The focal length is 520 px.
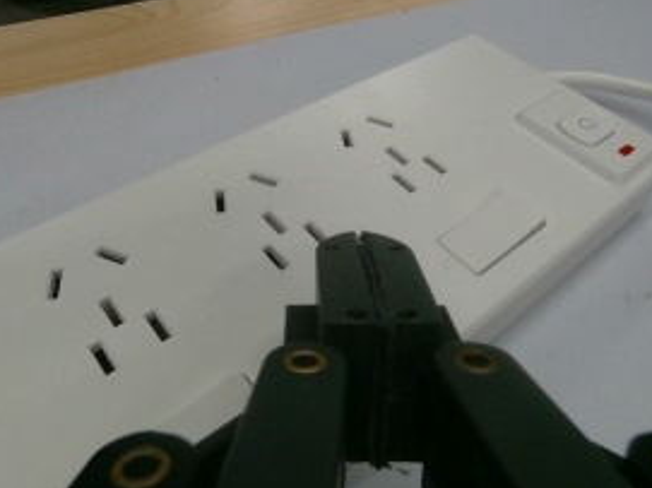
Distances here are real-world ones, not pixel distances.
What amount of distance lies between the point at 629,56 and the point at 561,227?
157mm

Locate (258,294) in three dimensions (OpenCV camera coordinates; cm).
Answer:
(-1.5, 1.2, 11.8)

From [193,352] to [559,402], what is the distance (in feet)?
0.306

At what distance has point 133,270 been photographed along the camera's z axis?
12.0cm

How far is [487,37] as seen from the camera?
0.250m

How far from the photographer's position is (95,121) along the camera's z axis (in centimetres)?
19.0

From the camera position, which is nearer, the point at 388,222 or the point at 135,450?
the point at 135,450

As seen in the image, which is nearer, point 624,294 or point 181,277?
point 181,277

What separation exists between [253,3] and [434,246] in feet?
0.739

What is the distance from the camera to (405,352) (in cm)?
7.8

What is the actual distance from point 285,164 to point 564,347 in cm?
9.2

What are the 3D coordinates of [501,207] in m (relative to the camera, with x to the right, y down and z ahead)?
(0.047, -0.010, 0.142)

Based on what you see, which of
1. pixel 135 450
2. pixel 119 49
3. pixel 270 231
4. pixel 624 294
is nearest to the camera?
pixel 135 450

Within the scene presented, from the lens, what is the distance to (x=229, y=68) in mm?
217

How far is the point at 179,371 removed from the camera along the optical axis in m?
0.105

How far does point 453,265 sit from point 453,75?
84 mm

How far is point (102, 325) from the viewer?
0.110 meters

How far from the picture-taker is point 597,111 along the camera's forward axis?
0.174 m

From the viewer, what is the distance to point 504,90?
0.586 feet

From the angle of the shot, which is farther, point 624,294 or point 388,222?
point 624,294

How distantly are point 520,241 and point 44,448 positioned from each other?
117 millimetres

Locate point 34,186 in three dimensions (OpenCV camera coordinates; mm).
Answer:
(-96, -19, 167)

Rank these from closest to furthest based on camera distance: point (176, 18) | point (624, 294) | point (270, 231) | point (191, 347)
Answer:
point (191, 347), point (270, 231), point (624, 294), point (176, 18)
